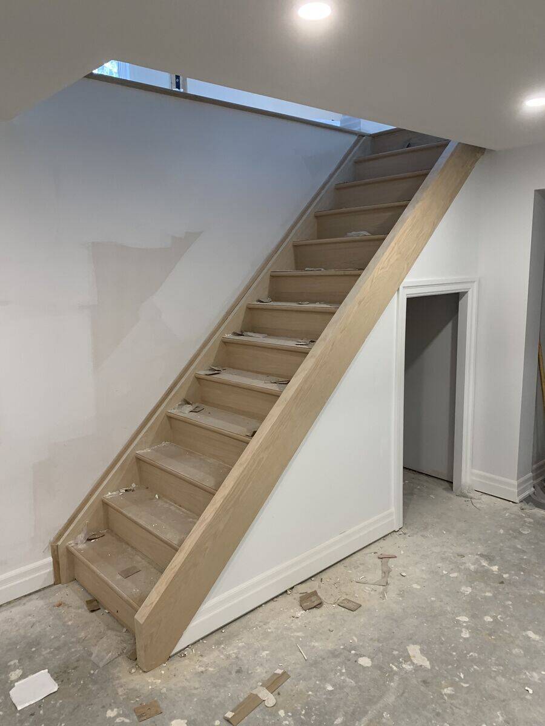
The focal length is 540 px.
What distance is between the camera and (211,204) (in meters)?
3.32

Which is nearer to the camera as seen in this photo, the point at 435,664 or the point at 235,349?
the point at 435,664

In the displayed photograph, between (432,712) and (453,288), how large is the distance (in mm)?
2379

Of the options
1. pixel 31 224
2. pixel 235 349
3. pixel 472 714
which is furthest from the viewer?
pixel 235 349

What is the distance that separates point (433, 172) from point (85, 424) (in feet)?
7.99

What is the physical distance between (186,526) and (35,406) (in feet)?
3.18

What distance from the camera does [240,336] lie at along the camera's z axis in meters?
3.44

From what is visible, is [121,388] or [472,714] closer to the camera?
[472,714]

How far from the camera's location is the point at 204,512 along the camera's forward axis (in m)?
2.37

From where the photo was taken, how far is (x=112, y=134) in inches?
112

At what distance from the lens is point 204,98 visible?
323 cm

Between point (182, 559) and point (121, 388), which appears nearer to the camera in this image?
point (182, 559)

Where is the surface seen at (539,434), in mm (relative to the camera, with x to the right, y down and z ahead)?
(1975, 531, 4027)

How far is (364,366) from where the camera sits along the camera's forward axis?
9.80 feet

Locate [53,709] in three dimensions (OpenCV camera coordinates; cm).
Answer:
(-82, 130, 204)

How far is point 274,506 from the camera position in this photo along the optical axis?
2635 millimetres

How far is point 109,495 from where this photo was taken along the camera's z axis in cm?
302

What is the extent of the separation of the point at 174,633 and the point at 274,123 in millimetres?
3076

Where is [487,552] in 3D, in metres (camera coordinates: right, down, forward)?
(1.22, 1.07, 3.08)

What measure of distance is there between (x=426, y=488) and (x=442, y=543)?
0.82 meters

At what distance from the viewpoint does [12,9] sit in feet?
4.54

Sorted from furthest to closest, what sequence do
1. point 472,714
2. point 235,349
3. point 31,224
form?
point 235,349
point 31,224
point 472,714

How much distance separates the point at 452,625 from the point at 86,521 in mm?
1913
